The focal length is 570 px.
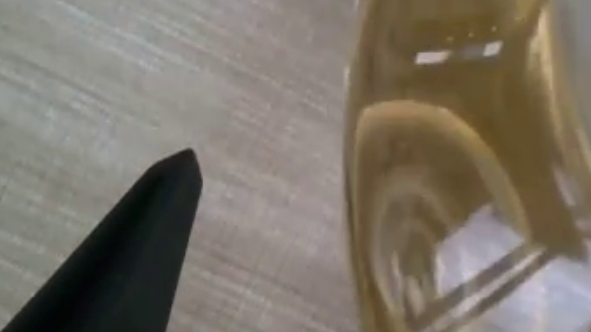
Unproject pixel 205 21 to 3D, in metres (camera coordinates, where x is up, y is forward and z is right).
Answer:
(0.043, 0.180, -0.026)

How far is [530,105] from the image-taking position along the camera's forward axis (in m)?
0.165

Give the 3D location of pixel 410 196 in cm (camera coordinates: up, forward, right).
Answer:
(-0.9, 16.5, 3.4)

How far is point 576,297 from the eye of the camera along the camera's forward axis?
0.525 ft

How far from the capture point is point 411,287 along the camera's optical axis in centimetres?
16.4

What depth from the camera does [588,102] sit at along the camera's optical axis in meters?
0.173

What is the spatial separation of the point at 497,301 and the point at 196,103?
0.350 feet

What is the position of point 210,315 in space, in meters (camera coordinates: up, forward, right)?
(-0.043, 0.169, -0.024)

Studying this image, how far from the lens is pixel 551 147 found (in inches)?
6.50

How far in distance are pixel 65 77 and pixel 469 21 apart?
12.0cm

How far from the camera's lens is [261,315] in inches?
6.60

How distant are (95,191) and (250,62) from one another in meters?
0.059

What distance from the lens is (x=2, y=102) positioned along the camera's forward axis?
0.597ft

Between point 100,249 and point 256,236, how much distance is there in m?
0.076

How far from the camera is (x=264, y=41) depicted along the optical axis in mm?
177

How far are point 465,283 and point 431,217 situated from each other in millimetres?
22

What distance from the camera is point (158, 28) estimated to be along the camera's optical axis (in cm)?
18.1
